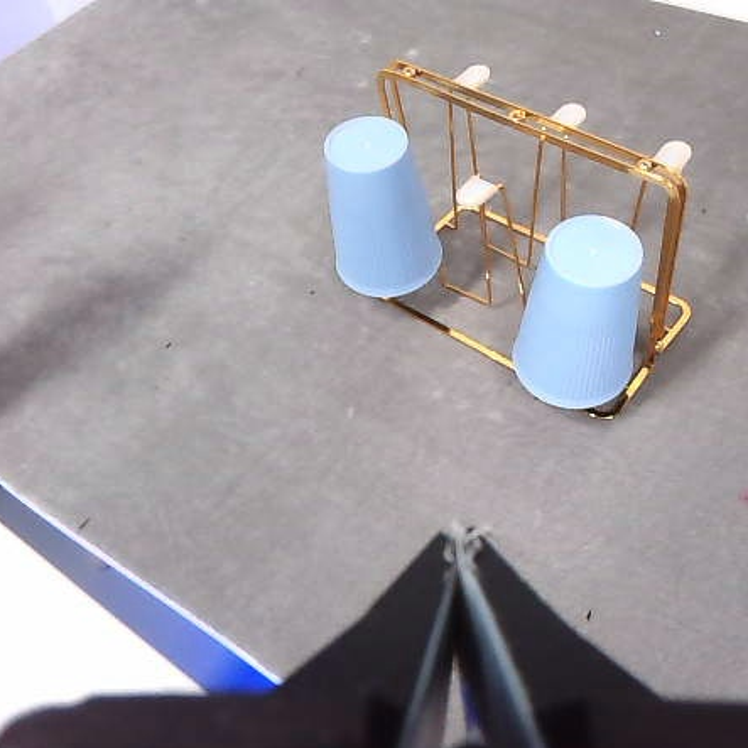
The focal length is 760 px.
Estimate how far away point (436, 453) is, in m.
0.54
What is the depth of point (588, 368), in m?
0.48
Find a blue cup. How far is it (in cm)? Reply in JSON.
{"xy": [387, 243], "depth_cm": 51.4}
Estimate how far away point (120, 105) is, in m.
0.79
